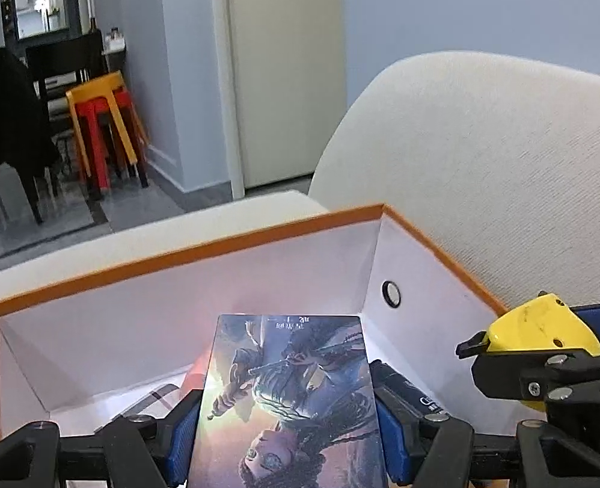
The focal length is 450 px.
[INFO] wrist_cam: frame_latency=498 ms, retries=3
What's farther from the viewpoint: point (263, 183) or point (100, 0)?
point (100, 0)
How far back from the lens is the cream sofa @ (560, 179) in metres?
about 0.299 m
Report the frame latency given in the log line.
498 ms
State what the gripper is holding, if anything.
The gripper is holding a box with an illustrated character on it, shown upside down.
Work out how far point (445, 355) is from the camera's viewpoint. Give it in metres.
about 0.313 m
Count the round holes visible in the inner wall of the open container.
There is one round hole visible.
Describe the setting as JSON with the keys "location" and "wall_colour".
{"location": "indoors", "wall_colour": "pale blue-grey"}
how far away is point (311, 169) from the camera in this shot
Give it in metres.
about 2.123 m
